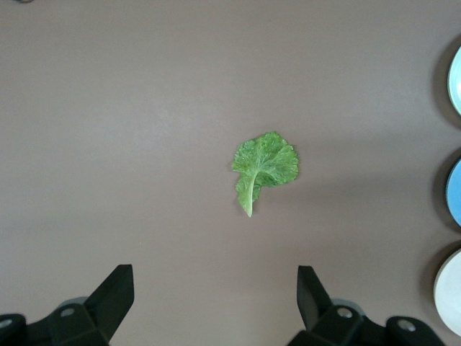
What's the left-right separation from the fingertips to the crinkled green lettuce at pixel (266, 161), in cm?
It comes to 7.8 cm right.
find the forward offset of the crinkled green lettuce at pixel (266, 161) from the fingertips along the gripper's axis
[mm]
Around 404 mm to go.
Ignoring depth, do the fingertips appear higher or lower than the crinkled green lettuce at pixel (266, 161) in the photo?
The fingertips are lower in the photo.
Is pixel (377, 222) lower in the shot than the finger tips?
No.
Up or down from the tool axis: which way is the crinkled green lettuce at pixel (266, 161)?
It's up.
